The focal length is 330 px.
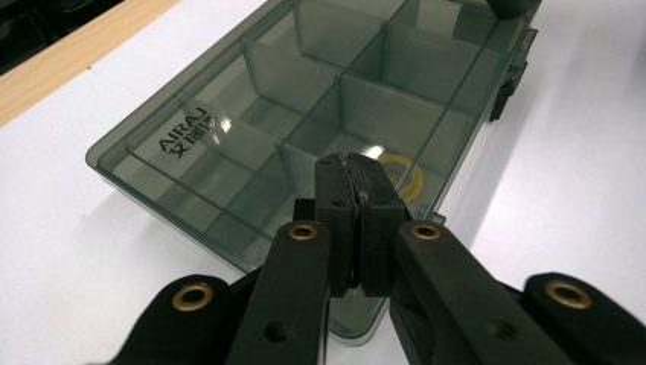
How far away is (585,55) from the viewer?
213 millimetres

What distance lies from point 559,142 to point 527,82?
0.047 meters

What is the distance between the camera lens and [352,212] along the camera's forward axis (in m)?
0.082

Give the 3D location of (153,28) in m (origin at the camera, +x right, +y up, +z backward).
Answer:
(-0.138, 0.126, -0.268)

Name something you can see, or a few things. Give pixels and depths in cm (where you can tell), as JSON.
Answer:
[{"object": "compartment box", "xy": [252, 98], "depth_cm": 21.3}, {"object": "yellow ring", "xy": [416, 178]}]

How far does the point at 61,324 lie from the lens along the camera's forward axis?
14.6 centimetres

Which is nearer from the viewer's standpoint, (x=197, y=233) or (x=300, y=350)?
(x=300, y=350)

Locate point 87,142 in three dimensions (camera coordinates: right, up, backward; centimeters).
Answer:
(-14.8, 2.5, -20.7)

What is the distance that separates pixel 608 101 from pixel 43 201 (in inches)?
12.96

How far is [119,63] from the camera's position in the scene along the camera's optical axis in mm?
247

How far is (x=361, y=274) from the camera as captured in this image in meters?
0.086

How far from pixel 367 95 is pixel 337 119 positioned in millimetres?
26

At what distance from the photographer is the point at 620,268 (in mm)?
141

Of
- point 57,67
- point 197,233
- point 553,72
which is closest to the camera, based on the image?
point 197,233

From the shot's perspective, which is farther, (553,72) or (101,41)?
(101,41)

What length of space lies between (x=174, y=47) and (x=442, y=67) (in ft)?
0.646

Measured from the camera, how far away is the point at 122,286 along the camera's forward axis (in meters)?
0.154

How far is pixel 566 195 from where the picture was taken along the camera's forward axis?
16.1cm
